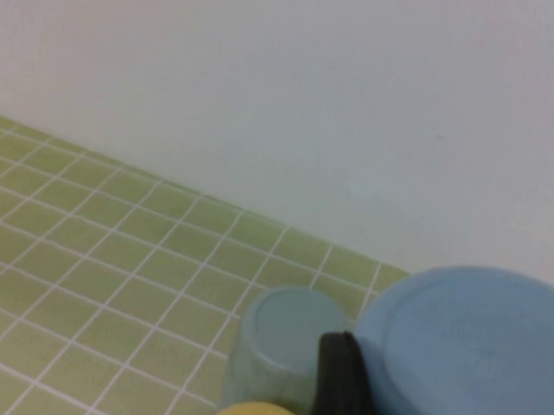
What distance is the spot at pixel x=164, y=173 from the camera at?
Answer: 566 millimetres
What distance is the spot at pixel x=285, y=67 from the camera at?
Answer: 434 millimetres
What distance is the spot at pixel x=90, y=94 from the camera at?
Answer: 536 millimetres
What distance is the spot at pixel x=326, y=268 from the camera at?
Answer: 521 millimetres
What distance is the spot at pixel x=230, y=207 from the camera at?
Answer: 563 millimetres
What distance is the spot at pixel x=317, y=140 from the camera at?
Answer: 462 millimetres
